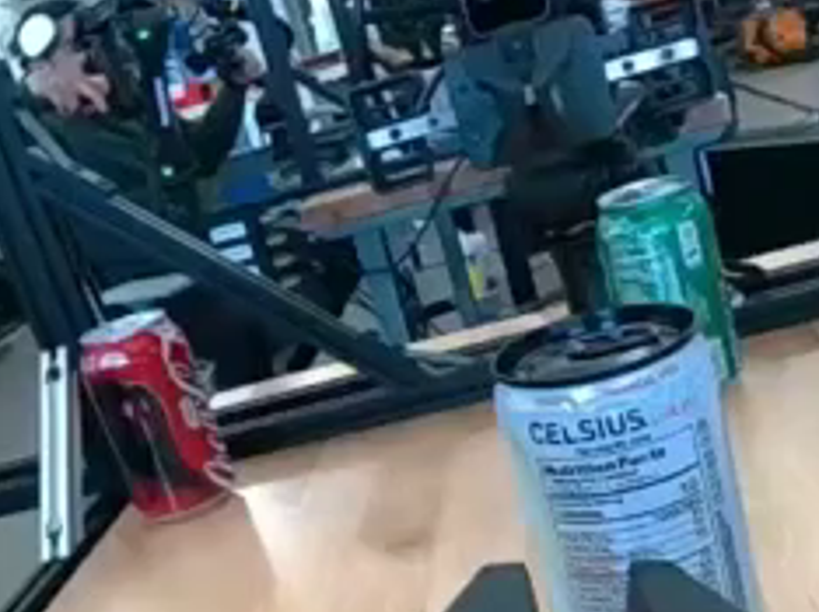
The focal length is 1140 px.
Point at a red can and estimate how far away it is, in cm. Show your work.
Position in the image: (145, 379)
Endpoints: (126, 316), (187, 513)
Size in the image = sqrt((187 - 126)^2 + (513 - 316)^2) = 206 px
Physical size: about 12.7 cm
Depth = focal length * physical size / size in the image = 1140 * 12.7 / 206 = 70.3 cm
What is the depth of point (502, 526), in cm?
57.1
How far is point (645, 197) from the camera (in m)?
0.625
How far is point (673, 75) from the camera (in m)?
0.589
